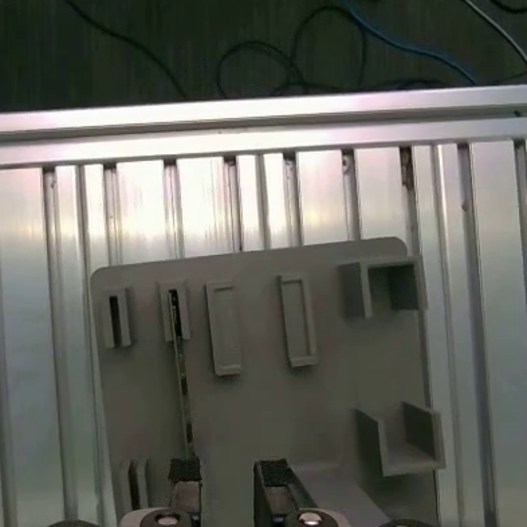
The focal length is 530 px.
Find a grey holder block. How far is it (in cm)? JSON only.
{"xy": [406, 452], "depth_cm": 32.3}
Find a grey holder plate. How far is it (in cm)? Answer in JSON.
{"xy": [302, 335], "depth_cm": 33.5}
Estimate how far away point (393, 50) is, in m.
1.212
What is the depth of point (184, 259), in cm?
34.2
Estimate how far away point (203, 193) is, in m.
0.352
